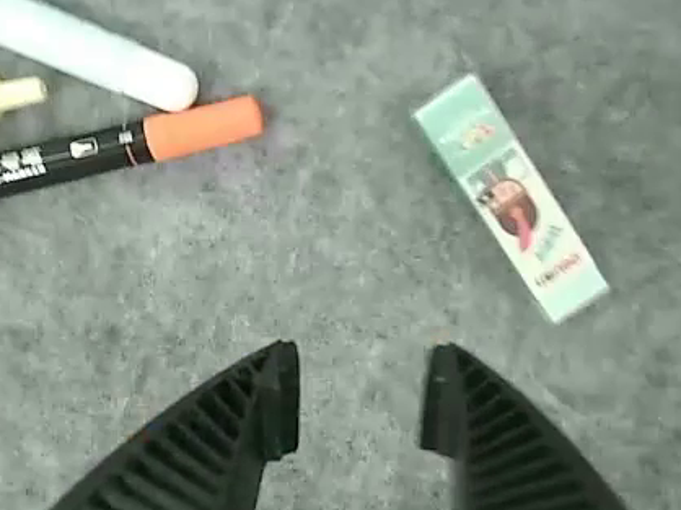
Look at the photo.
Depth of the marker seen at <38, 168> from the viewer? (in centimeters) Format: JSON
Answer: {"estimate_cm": 16.5}
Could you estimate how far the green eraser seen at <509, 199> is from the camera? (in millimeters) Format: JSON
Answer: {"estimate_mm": 162}
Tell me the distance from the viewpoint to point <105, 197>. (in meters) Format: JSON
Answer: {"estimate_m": 0.175}
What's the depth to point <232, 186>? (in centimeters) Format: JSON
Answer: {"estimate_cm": 17.5}
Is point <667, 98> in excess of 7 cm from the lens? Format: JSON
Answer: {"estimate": true}
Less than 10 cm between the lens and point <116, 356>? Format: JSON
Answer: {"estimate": false}
